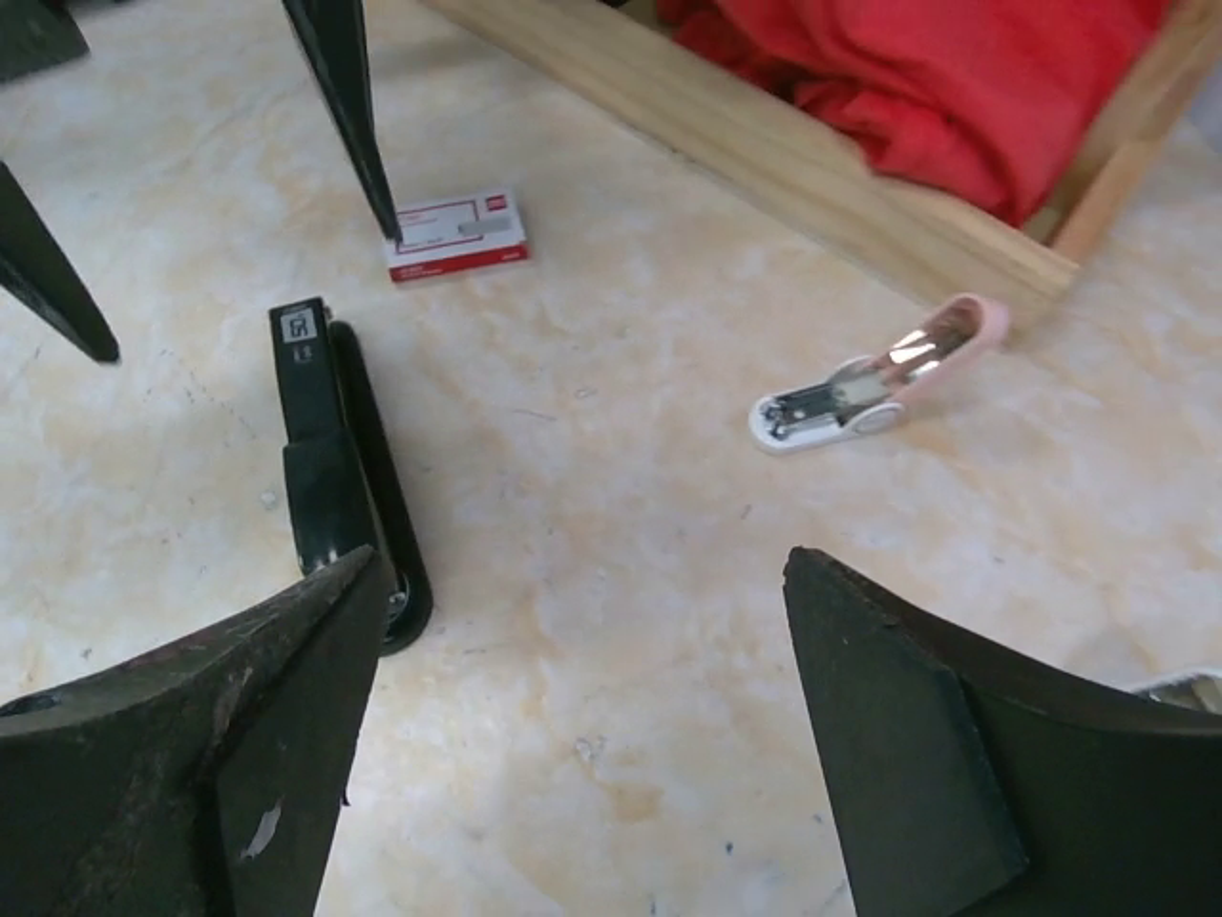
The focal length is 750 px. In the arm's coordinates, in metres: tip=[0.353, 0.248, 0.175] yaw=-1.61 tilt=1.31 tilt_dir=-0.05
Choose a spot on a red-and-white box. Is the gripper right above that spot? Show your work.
Red-and-white box: pixel (451, 234)
Going straight down, the gripper lands at: (576, 688)
Offset right in the picture: about -0.066 m
Offset up in the picture: about 0.213 m
Picture right, in the arm's axes = (cos(yaw), sin(yaw)) = (cos(-1.61), sin(-1.61)) = (-0.039, -0.999)
Picture up, in the arm's axes = (-sin(yaw), cos(yaw)) = (0.999, -0.039)
Move = offset right * picture right + offset up * picture up = -0.066 * (-0.039, -0.999) + 0.213 * (0.999, -0.039) = (0.215, 0.058) m
New position = tip + move = (0.353, 0.248) + (0.215, 0.058) = (0.568, 0.306) m
Distance to move = sqrt(0.215^2 + 0.058^2) = 0.223 m
Lined up (within 0.02 m)? 0.223 >= 0.02, so no
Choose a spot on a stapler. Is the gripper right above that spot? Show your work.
Stapler: pixel (863, 400)
Going straight down, the gripper lands at: (576, 688)
Offset right in the picture: about 0.122 m
Offset up in the picture: about 0.119 m
Picture right, in the arm's axes = (cos(yaw), sin(yaw)) = (cos(-1.61), sin(-1.61)) = (-0.039, -0.999)
Picture up, in the arm's axes = (-sin(yaw), cos(yaw)) = (0.999, -0.039)
Move = offset right * picture right + offset up * picture up = 0.122 * (-0.039, -0.999) + 0.119 * (0.999, -0.039) = (0.114, -0.127) m
New position = tip + move = (0.353, 0.248) + (0.114, -0.127) = (0.467, 0.121) m
Distance to move = sqrt(0.114^2 + (-0.127)^2) = 0.171 m
Lined up (within 0.02 m)? 0.171 >= 0.02, so no
